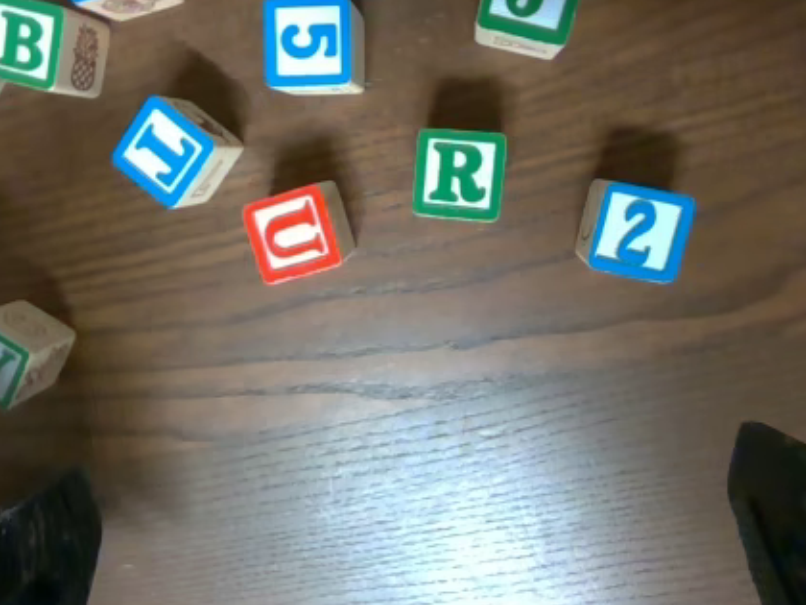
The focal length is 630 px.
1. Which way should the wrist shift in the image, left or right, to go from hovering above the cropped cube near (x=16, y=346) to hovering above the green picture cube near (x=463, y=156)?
Right.
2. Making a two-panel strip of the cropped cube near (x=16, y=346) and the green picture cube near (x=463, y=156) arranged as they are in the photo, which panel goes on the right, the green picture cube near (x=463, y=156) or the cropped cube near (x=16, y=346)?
The green picture cube.
